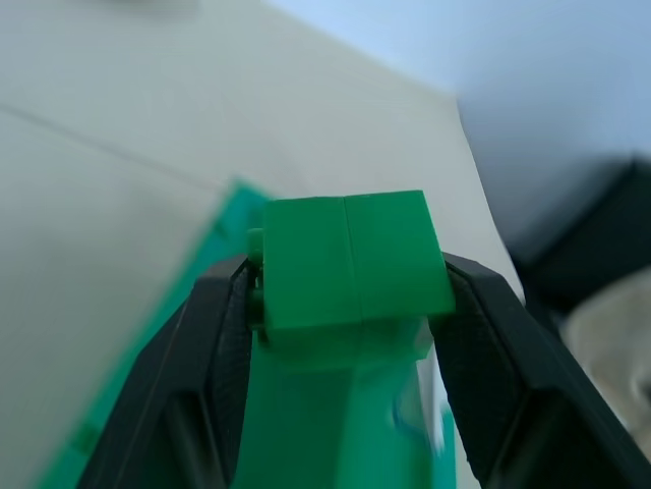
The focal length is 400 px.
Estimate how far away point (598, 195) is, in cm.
81.3
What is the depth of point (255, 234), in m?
0.100
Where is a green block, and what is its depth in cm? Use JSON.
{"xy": [312, 316], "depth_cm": 8.1}
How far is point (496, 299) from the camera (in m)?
0.072
